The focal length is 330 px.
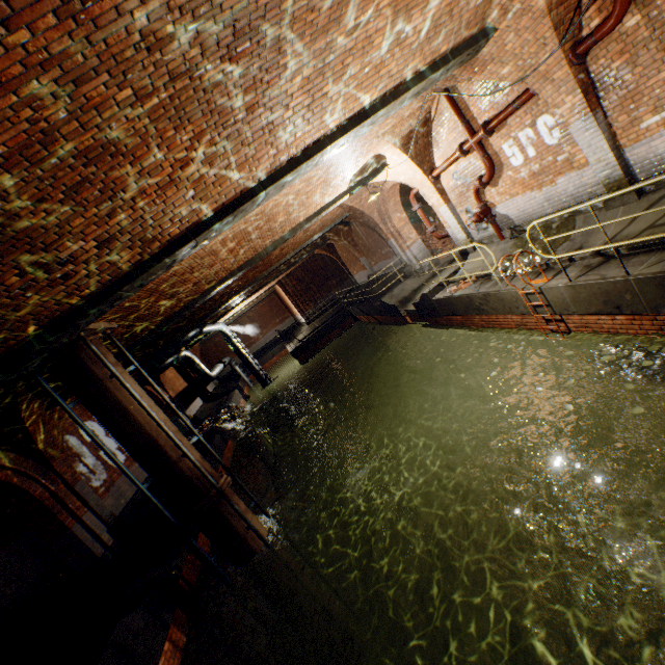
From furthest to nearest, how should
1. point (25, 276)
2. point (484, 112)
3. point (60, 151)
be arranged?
1. point (484, 112)
2. point (25, 276)
3. point (60, 151)

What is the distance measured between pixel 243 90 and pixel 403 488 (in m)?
12.8

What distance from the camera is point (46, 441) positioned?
898cm

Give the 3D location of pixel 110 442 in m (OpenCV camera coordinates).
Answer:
(-8.09, 4.00, 12.12)

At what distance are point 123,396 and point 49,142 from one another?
543 cm

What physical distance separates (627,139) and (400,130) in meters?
4.98

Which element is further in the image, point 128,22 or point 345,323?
point 345,323

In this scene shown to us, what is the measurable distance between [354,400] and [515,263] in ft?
50.8

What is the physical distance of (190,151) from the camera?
3596 mm

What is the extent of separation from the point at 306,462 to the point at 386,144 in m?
16.1

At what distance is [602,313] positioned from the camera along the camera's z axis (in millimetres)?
5883

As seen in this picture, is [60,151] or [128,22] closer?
[128,22]

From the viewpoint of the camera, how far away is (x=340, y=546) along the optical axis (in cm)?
1166

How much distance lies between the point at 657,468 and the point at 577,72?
25.8 feet

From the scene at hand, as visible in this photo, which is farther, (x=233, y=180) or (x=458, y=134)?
(x=458, y=134)

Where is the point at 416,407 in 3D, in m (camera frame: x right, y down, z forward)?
(4.09, 3.69, 16.27)

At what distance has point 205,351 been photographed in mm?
33344

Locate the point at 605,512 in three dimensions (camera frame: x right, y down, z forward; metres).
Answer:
(5.98, 3.95, 7.29)

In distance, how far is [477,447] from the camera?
11453mm

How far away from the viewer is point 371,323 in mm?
19875

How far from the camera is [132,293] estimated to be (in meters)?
5.06

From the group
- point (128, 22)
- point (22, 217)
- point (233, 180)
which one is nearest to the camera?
point (128, 22)

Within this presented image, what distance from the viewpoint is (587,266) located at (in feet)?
20.4
